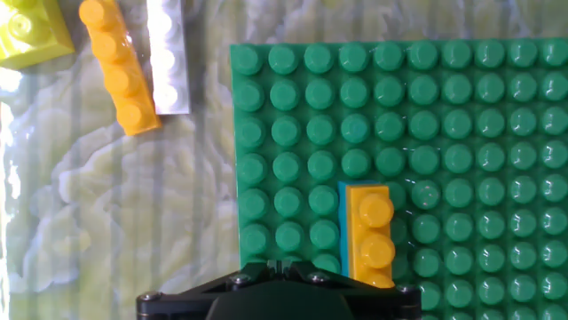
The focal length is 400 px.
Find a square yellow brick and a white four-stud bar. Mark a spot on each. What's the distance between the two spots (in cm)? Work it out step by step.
Square yellow brick: at (32, 32), depth ≈ 33.6 cm
White four-stud bar: at (167, 54), depth ≈ 36.5 cm
Gap in the image plane ≈ 10.5 cm
Depth gap = 36.5 - 33.6 = 2.9 cm
Total distance = √(gap in the image plane² + depth gap²) = √(10.5² + 2.9²) = 10.9 cm
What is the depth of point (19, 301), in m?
0.398
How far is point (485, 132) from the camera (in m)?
0.369
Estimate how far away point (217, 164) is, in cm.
40.9
